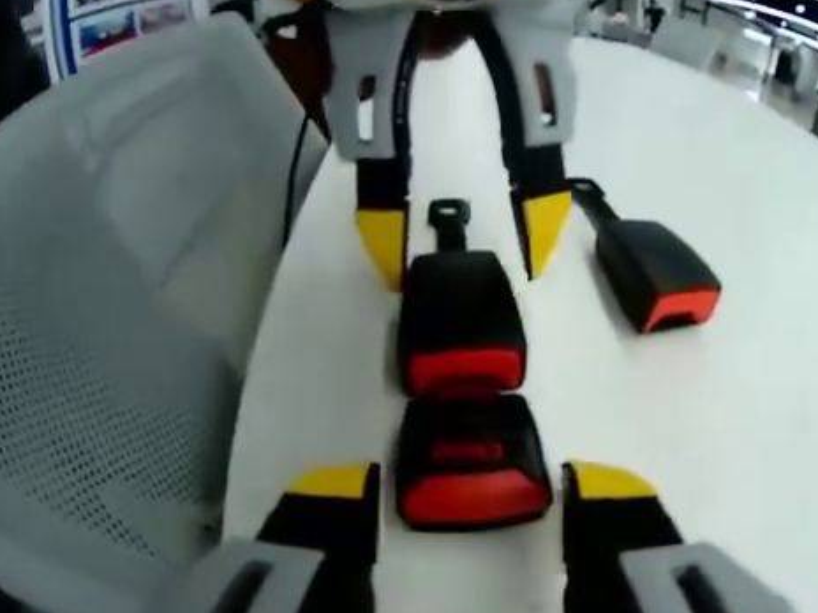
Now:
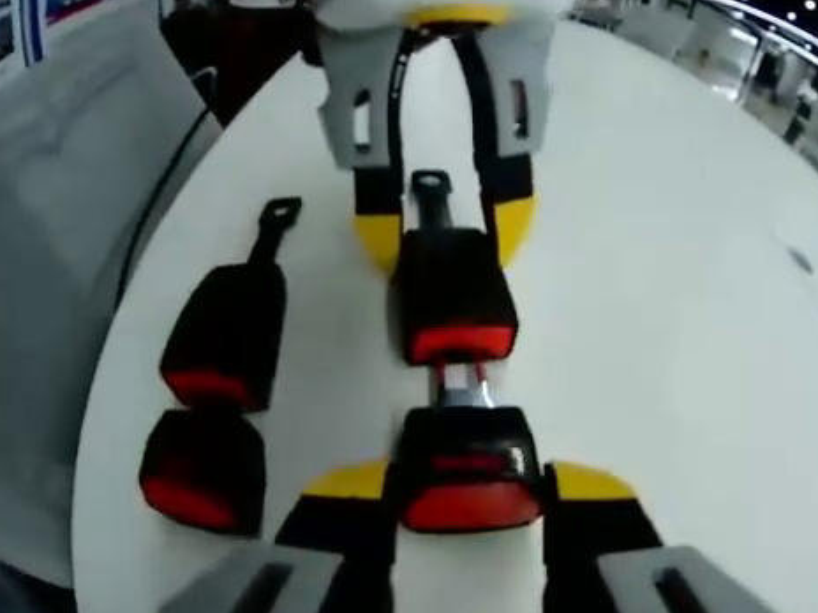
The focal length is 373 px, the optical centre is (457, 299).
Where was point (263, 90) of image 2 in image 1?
hidden
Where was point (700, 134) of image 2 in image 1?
[745, 136]
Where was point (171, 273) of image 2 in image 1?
[323, 272]
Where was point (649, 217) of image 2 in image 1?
[739, 209]
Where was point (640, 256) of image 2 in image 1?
[745, 240]
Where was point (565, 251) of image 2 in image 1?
[694, 238]
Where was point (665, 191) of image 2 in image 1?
[740, 187]
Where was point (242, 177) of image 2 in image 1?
hidden
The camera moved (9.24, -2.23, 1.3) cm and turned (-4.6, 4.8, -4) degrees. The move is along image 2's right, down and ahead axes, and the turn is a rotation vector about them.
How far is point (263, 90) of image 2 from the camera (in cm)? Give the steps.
Match in image 1: hidden, so can't triangulate
Depth ≈ 41.3 cm
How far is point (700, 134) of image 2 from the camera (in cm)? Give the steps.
Match in image 1: (745, 136)
Lens distortion: too large to triangulate
Depth ≈ 46.9 cm
